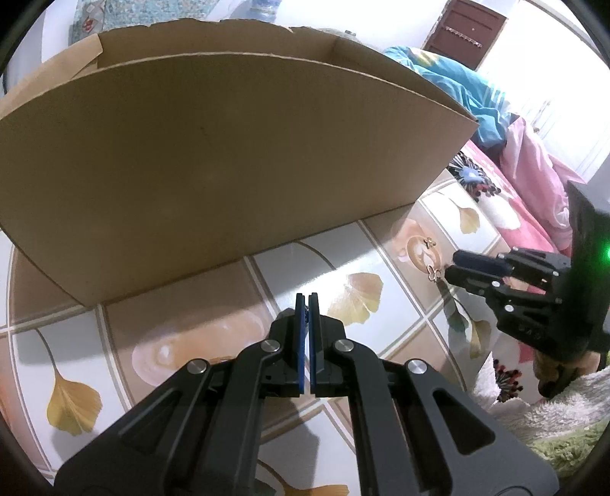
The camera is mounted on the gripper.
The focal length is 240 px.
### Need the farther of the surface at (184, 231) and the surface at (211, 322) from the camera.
The surface at (211, 322), by depth.

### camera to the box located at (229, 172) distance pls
Somewhere near 7 cm.

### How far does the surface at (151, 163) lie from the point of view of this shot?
It's 5 cm away.

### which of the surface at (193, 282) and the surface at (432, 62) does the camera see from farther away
My answer is the surface at (432, 62).

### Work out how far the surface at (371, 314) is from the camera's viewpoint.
Estimated at 14 cm.

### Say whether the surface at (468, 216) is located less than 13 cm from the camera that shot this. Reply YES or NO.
NO

